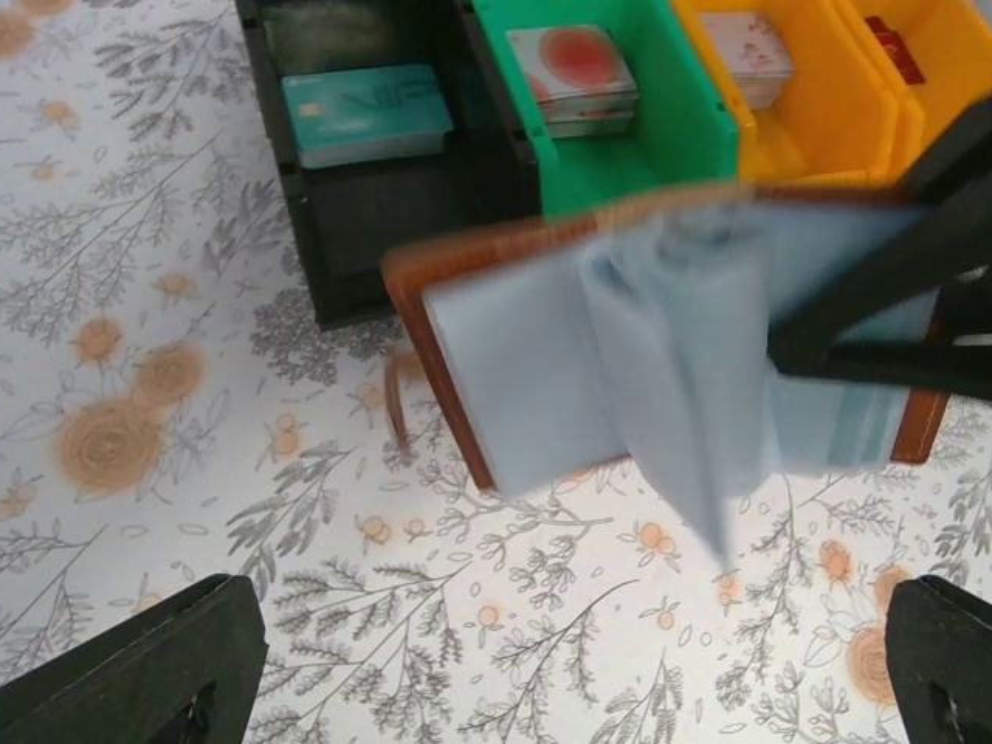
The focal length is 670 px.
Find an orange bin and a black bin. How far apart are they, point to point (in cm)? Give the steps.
Orange bin: pixel (819, 138), depth ≈ 46.4 cm
Black bin: pixel (366, 208), depth ≈ 39.2 cm
Offset across the image ≈ 30.0 cm
Depth offset = 46.4 - 39.2 = 7.2 cm
Distance = √(offset across the image² + depth offset²) = √(30.0² + 7.2²) = 30.9 cm
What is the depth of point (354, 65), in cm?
40.3
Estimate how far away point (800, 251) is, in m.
0.174
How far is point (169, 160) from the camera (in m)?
0.376
